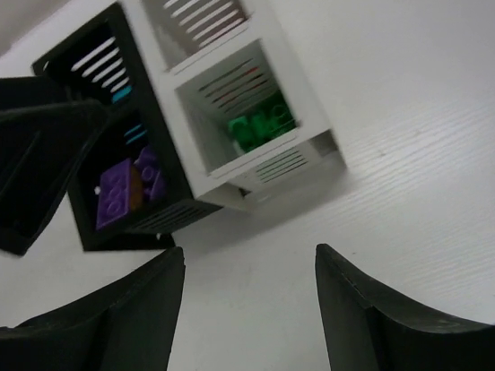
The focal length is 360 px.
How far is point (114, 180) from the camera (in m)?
0.31
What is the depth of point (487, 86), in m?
0.32
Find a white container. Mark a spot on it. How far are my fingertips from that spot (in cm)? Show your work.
Where the fingertips would meet: at (249, 252), depth ≈ 14.9 cm
White container: at (179, 27), depth ≈ 33.2 cm
Forward = object depth - fingertip depth = 33.2 - 14.9 = 18.3 cm
Right of the fingertips ≈ -7.2 cm
Down from the fingertips ≈ -18.9 cm
Total distance = √(forward² + right² + down²) = √(18.3² + (-7.2)² + (-18.9)²) = 27.3 cm
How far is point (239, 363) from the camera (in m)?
0.37
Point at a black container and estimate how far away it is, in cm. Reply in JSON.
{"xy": [97, 63], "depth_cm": 33.8}
